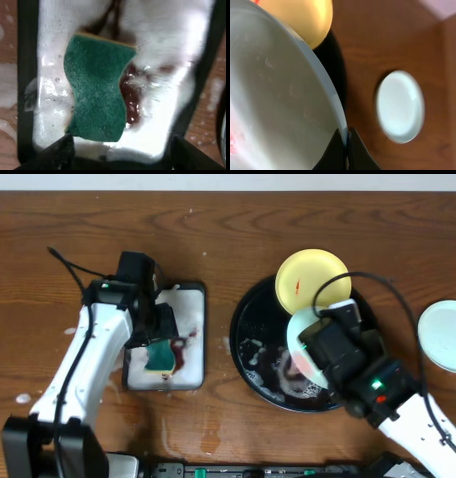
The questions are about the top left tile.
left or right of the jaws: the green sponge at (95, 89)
That's left.
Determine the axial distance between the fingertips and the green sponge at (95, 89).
About 0.081 m, forward only.
